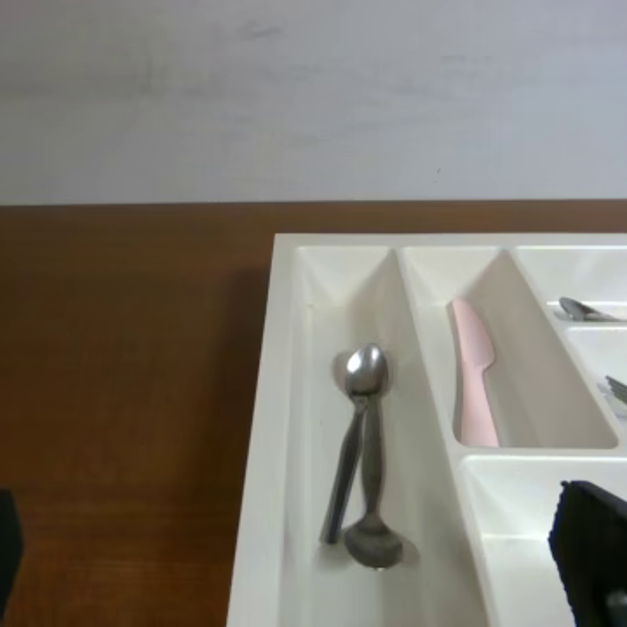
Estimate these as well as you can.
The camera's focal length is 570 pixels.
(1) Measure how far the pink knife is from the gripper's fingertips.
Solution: The pink knife sits 315 millimetres from the gripper's fingertips.
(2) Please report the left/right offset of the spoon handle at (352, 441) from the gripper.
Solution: The arm's lateral step to align the jaws with the spoon handle at (352, 441) is 36 millimetres to the right.
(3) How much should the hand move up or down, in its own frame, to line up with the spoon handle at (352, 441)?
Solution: The TCP, moving up or down in the gripper frame to center on the spoon handle at (352, 441), needs to go 136 millimetres down.
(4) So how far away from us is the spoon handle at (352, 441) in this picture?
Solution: Relative to the camera, the spoon handle at (352, 441) sits at a depth of 324 millimetres.
